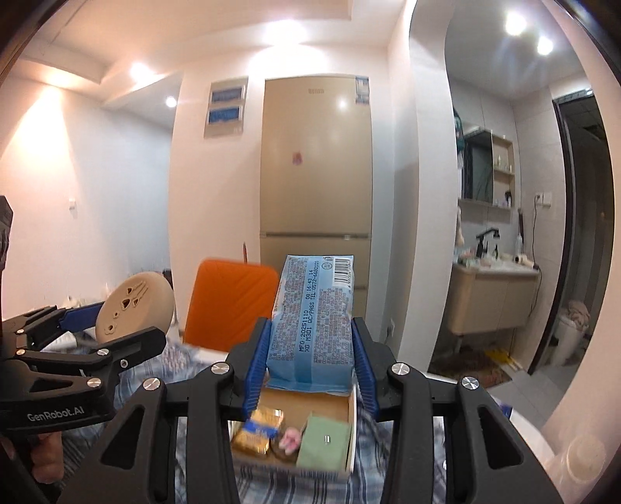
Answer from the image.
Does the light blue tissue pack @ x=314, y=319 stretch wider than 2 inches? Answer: No.
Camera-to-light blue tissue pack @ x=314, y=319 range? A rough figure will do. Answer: 4 inches.
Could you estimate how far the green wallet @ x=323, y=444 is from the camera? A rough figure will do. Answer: 10 inches.
